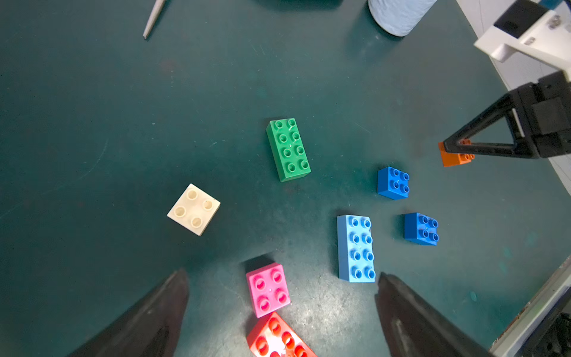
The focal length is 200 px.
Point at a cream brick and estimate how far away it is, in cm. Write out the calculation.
Location: (194, 209)
Opposite edges: (178, 199), (210, 219)
Size in pixels = sqrt((210 - 178)**2 + (219 - 199)**2) = 38 px
Actual size ~ 3.1 cm
Distance from the camera = focal length * actual size / size in pixels = 200 * 3.1 / 38 = 16.3 cm
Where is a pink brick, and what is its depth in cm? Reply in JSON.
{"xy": [268, 290], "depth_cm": 17.3}
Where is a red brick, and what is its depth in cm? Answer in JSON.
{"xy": [278, 340], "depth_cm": 16.5}
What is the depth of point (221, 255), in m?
0.186
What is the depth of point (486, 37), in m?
0.208
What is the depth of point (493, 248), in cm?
30.1
